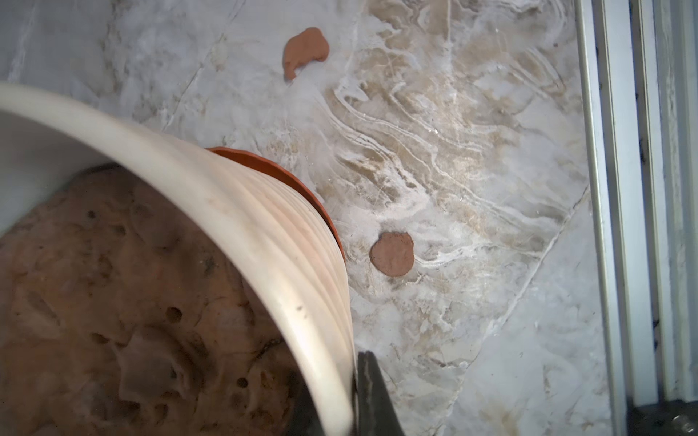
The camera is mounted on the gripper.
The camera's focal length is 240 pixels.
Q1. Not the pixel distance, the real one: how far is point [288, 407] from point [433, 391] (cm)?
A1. About 19.6 cm

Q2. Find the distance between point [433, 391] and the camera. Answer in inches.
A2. About 9.6 in

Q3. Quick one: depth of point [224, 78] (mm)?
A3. About 218 mm

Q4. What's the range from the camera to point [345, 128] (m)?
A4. About 0.221 m

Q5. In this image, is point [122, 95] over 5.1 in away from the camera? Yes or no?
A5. Yes

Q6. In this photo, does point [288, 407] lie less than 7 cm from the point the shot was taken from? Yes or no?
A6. No

